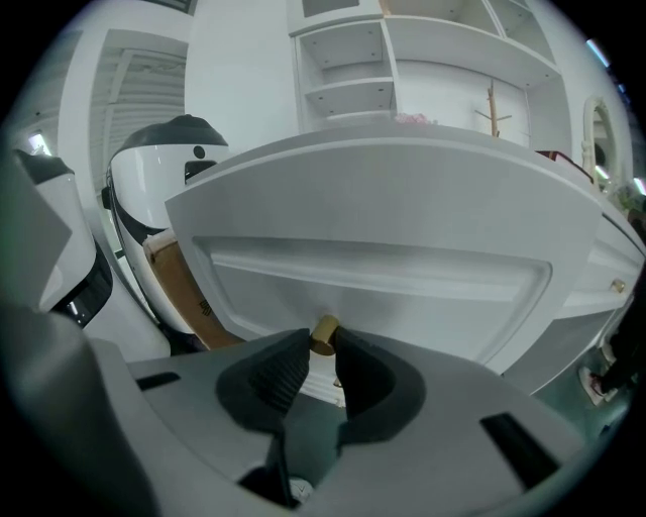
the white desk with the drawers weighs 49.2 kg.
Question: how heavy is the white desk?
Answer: 49.2 kg

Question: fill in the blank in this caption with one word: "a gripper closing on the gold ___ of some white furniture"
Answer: knob

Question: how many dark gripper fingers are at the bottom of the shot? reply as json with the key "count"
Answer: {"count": 2}

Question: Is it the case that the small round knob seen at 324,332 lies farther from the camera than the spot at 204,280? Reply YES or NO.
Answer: NO

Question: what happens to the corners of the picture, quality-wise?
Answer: they go black because of the round fisheye-style view.

